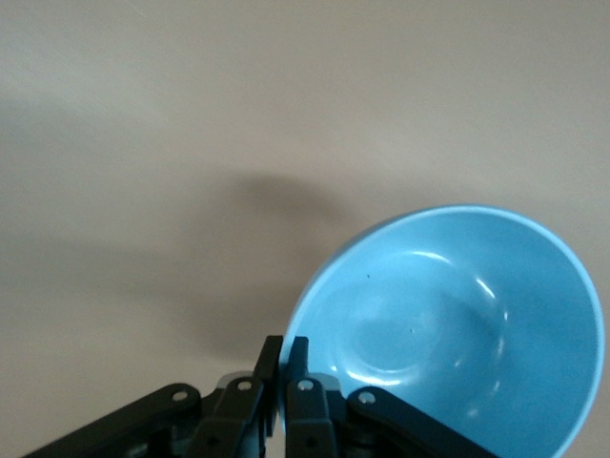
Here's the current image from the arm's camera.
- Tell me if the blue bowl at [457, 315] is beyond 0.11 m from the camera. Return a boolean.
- true
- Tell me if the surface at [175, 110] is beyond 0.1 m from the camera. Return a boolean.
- true
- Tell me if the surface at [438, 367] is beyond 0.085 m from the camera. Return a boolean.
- true
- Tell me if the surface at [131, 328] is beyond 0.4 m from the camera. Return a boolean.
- false
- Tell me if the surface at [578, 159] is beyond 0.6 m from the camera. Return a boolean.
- false
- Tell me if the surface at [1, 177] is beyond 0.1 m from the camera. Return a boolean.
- true
